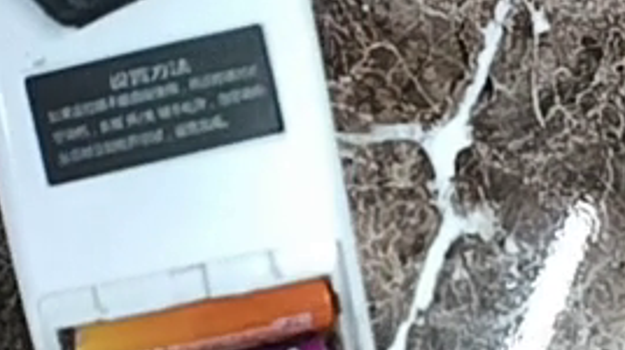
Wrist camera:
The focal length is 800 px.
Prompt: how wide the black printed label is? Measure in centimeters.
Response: 1.6

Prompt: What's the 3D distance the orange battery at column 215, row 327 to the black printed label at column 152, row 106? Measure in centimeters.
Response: 3.5

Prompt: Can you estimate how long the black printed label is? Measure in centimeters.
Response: 3.6

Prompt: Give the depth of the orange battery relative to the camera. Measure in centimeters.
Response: 12.1

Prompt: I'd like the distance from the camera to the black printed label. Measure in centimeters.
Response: 11.7

